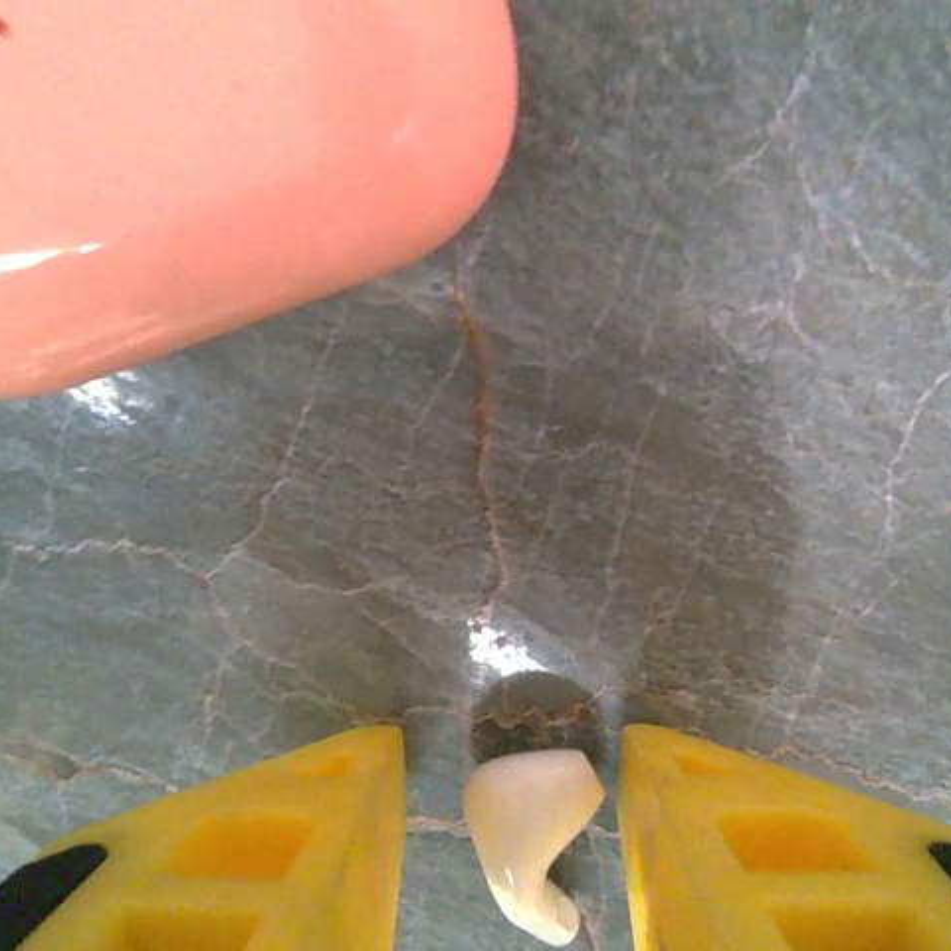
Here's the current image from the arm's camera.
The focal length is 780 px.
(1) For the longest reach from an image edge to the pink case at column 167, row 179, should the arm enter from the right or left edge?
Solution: right
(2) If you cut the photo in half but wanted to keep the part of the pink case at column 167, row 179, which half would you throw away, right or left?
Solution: right
